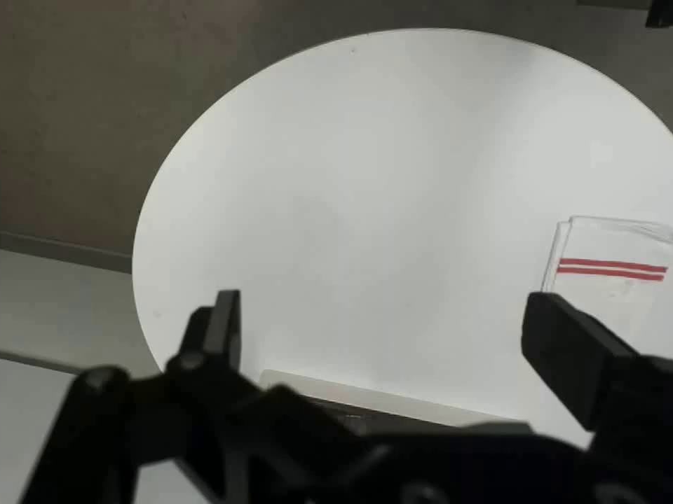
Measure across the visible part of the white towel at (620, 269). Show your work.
Real size ≈ 16.8 cm
Edge pixels: (555, 238), (659, 288)
Size in pixels = √((659 − 555)² + (288 − 238)²) = 115 px
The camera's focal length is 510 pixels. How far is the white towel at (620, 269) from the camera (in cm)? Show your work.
Depth = focal length × real size / size in pixels = 510 × 16.8 / 115 = 74.5 cm
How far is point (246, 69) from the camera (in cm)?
183.3
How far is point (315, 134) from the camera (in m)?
0.75
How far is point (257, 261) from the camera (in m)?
0.86
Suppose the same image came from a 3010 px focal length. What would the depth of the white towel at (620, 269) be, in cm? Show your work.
Depth = focal length × real size / size in pixels = 3010 × 16.8 / 115 = 439.7 cm
